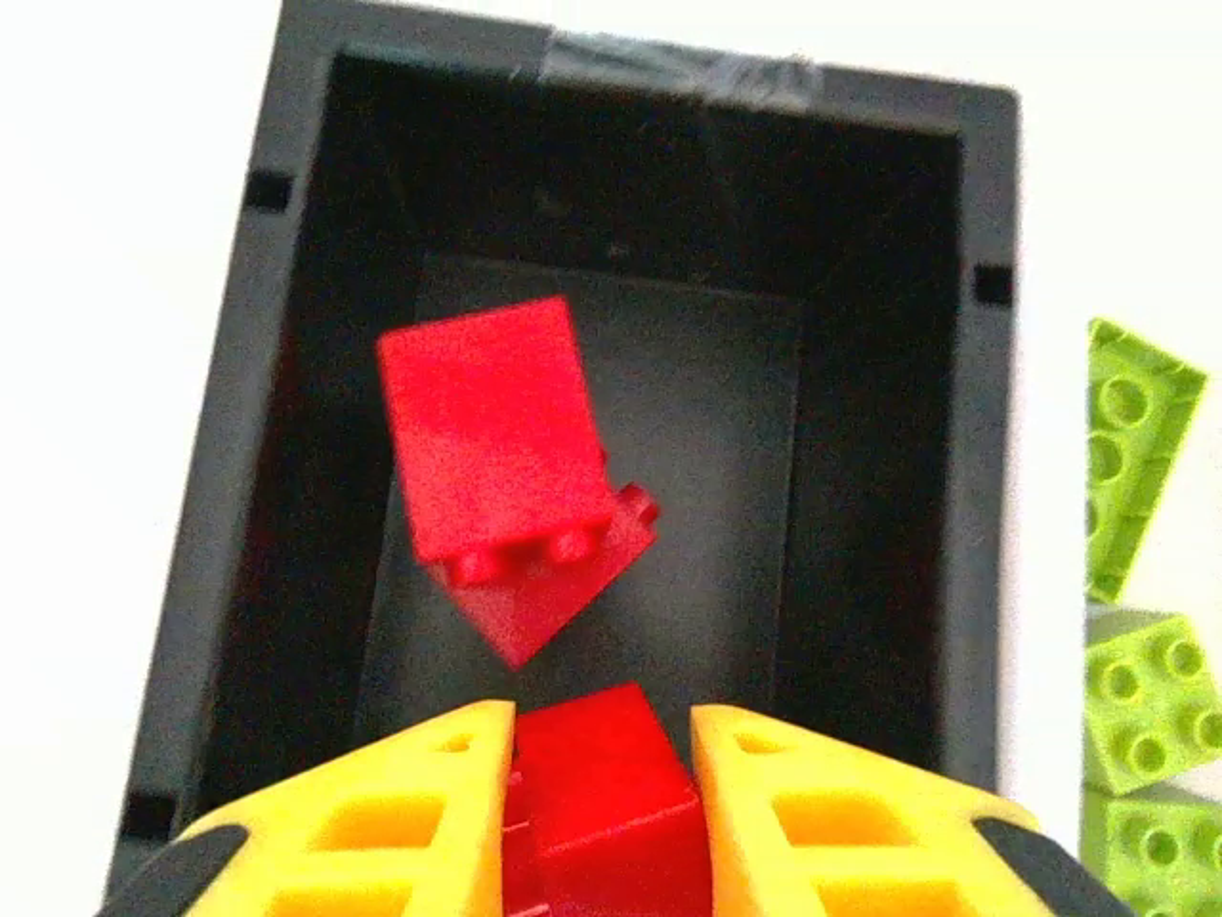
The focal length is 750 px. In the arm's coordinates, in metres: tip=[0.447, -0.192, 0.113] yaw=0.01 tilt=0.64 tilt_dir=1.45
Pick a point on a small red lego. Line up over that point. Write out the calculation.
Small red lego: at (613, 801)
Going straight down, the gripper lands at: (606, 744)
Offset right in the image ≈ -0.001 m
Offset up in the image ≈ -0.003 m
Image right, in the arm's axes = (cos(yaw), sin(yaw)) = (cos(0.01), sin(0.01)) = (1.000, 0.010)
Image up, in the arm's axes = (-sin(yaw), cos(yaw)) = (-0.010, 1.000)
Move = offset right · image right + offset up · image up = -0.001 · (1.000, 0.010) + (-0.003) · (-0.010, 1.000) = (-0.001, -0.003) m
Target = tip + move = (0.447, -0.192) + (-0.001, -0.003) = (0.446, -0.195) m
Length of the move = √((-0.001)² + (-0.003)²) = 0.003 m
Already lined up (within 0.02 m)? 0.003 < 0.02, so yes
